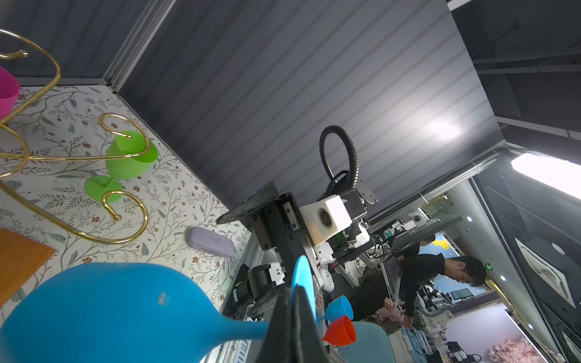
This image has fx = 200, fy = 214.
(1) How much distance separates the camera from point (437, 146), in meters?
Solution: 0.708 meters
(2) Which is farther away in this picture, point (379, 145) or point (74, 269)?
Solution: point (379, 145)
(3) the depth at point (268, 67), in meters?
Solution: 0.669 meters
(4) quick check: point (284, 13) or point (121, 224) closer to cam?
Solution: point (121, 224)
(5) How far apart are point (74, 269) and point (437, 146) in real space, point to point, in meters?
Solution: 0.884 meters
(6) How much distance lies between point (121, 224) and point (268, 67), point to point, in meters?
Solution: 0.589 meters
